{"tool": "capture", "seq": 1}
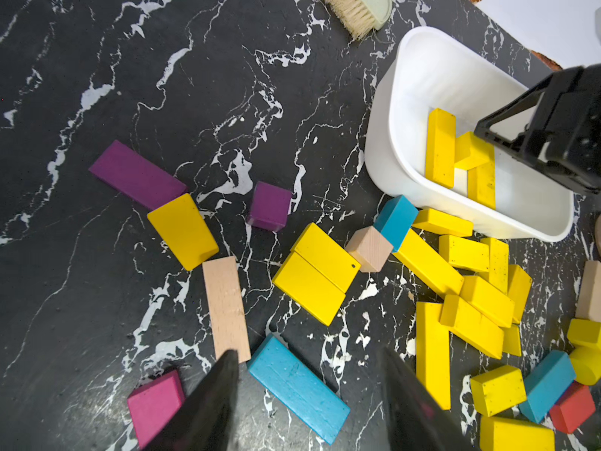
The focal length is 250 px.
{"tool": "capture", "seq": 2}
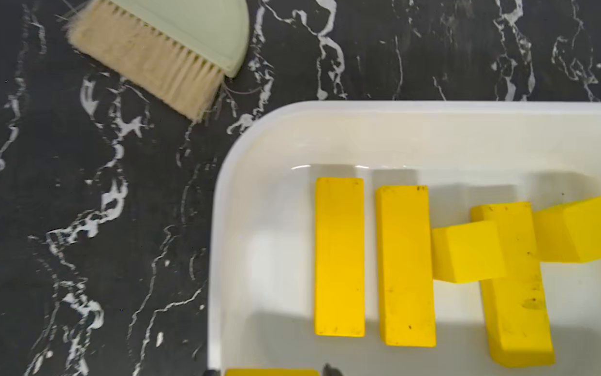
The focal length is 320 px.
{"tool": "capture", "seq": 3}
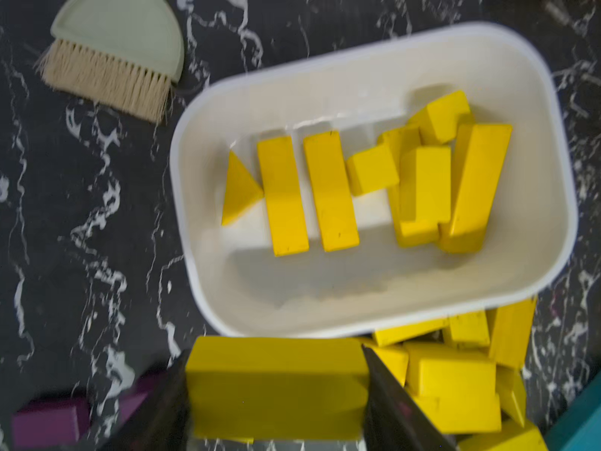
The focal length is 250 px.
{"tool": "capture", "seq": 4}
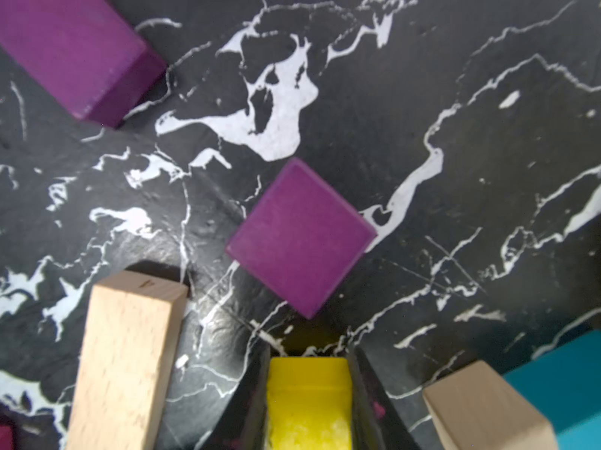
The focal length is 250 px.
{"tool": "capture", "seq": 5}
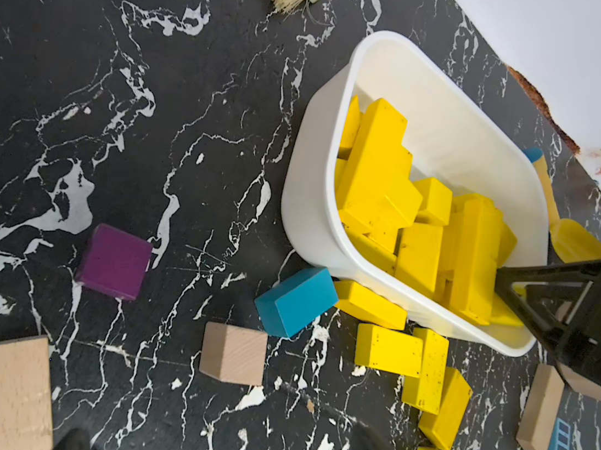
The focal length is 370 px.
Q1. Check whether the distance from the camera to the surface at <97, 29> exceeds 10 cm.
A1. Yes

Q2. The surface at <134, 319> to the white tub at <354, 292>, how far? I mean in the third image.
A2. My estimate is 19.8 cm.

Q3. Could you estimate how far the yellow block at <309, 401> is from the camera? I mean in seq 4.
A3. Somewhere near 7.7 cm.

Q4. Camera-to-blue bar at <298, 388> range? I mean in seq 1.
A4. Looks like 20.0 cm.

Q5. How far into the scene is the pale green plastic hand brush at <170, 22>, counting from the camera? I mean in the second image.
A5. I'd say 23.1 cm.

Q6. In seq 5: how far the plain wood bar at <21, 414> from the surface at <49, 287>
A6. Somewhere around 5.8 cm.

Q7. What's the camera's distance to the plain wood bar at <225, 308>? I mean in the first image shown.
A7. Somewhere near 19.6 cm.

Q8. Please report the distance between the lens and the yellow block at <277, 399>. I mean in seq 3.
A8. 7.8 cm.

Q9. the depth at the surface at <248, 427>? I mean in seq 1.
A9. Roughly 20.0 cm.

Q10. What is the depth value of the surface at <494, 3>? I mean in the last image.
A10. Roughly 50.4 cm from the viewpoint.

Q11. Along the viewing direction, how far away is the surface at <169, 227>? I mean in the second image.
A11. Estimated at 21.4 cm.

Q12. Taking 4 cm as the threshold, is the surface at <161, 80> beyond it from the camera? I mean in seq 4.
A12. Yes

